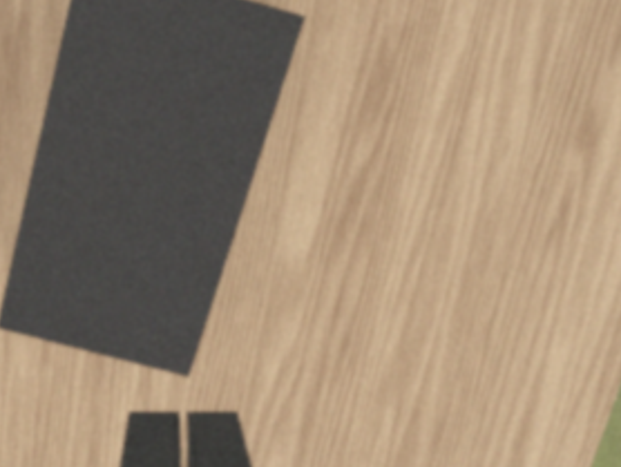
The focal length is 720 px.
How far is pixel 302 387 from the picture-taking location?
0.495 m

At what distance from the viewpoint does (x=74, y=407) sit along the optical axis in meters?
0.471

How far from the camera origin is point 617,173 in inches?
19.13

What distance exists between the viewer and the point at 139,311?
15.64 inches

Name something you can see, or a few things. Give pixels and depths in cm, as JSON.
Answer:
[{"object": "box", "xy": [144, 161], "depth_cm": 37.2}]
